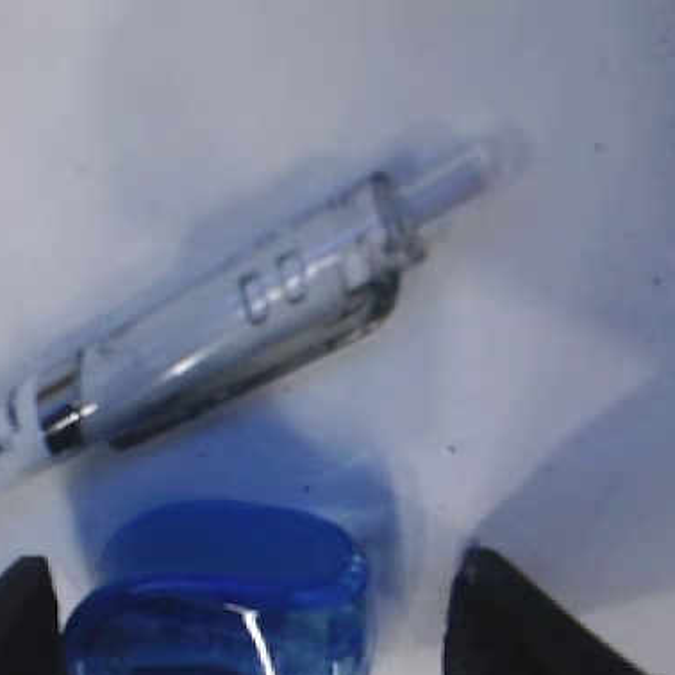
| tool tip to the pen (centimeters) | 4.6 |
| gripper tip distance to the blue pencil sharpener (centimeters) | 1.2 |
